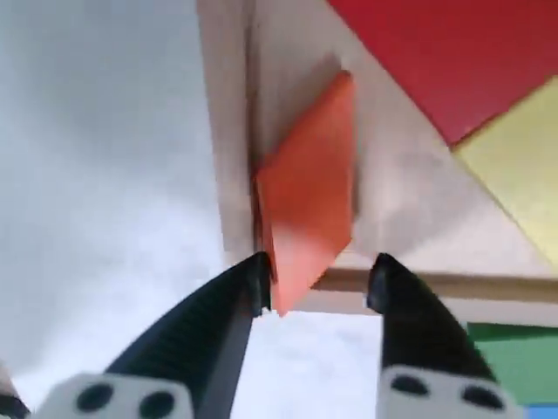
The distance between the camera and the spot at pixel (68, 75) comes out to 11.6 cm.
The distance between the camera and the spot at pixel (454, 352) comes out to 8.4 cm.
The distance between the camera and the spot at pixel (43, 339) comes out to 17.1 cm.
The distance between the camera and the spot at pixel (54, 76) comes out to 11.6 cm.
